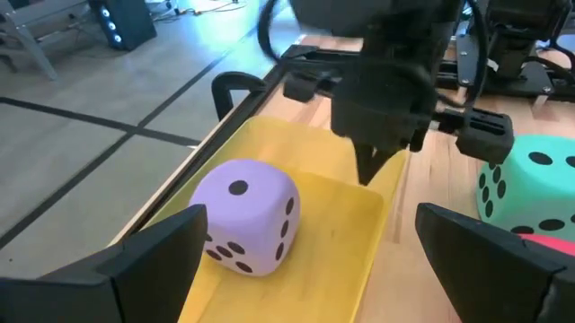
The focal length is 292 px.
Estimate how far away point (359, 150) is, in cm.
26.7
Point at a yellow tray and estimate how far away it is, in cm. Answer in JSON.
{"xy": [354, 237], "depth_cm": 30.0}
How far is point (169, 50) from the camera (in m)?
3.01
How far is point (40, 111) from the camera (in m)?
2.30
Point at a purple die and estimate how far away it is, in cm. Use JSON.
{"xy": [242, 215], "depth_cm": 23.2}
